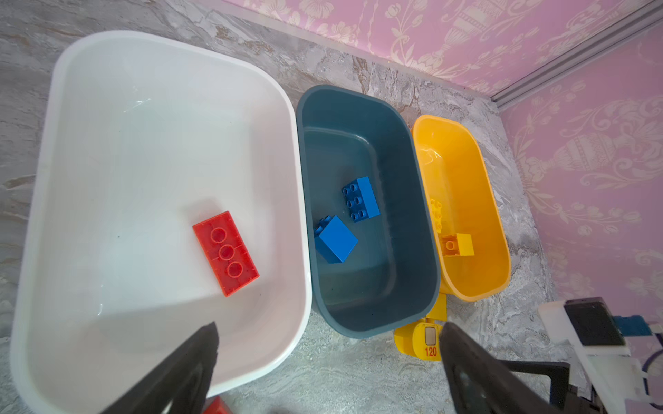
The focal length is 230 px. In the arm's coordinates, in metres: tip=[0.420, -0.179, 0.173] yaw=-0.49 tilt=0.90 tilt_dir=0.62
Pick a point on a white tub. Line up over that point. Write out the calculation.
White tub: at (54, 143)
Where the gripper would land: (248, 307)
Offset right in the picture ≈ -0.132 m
Offset up in the picture ≈ 0.095 m
Picture right, in the arm's axes = (cos(yaw), sin(yaw)) = (cos(-0.49), sin(-0.49)) = (0.882, -0.471)
Picture up, in the arm's axes = (-sin(yaw), cos(yaw)) = (0.471, 0.882)
Move = offset right · picture right + offset up · picture up = -0.132 · (0.882, -0.471) + 0.095 · (0.471, 0.882) = (-0.072, 0.146) m
New position = tip + move = (0.420, -0.179) + (-0.072, 0.146) = (0.348, -0.033) m
Distance to move = √((-0.072)² + 0.146²) = 0.163 m
Lined up already (within 0.02 m)? 0.163 ≥ 0.02, so no
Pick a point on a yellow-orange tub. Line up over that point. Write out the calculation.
Yellow-orange tub: at (491, 215)
Where the gripper would land: (248, 307)
Offset right in the picture ≈ 0.351 m
Offset up in the picture ≈ 0.113 m
Picture right, in the arm's axes = (cos(yaw), sin(yaw)) = (cos(-0.49), sin(-0.49)) = (0.882, -0.471)
Picture up, in the arm's axes = (-sin(yaw), cos(yaw)) = (0.471, 0.882)
Move = offset right · picture right + offset up · picture up = 0.351 · (0.882, -0.471) + 0.113 · (0.471, 0.882) = (0.363, -0.066) m
New position = tip + move = (0.420, -0.179) + (0.363, -0.066) = (0.783, -0.245) m
Distance to move = √(0.363² + (-0.066)²) = 0.369 m
Lined up already (within 0.02 m)? 0.369 ≥ 0.02, so no
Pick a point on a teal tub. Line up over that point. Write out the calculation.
Teal tub: at (358, 107)
Where the gripper would land: (248, 307)
Offset right in the picture ≈ 0.104 m
Offset up in the picture ≈ 0.217 m
Picture right, in the arm's axes = (cos(yaw), sin(yaw)) = (cos(-0.49), sin(-0.49)) = (0.882, -0.471)
Picture up, in the arm's axes = (-sin(yaw), cos(yaw)) = (0.471, 0.882)
Move = offset right · picture right + offset up · picture up = 0.104 · (0.882, -0.471) + 0.217 · (0.471, 0.882) = (0.194, 0.142) m
New position = tip + move = (0.420, -0.179) + (0.194, 0.142) = (0.614, -0.037) m
Distance to move = √(0.194² + 0.142²) = 0.240 m
Lined up already (within 0.02 m)? 0.240 ≥ 0.02, so no
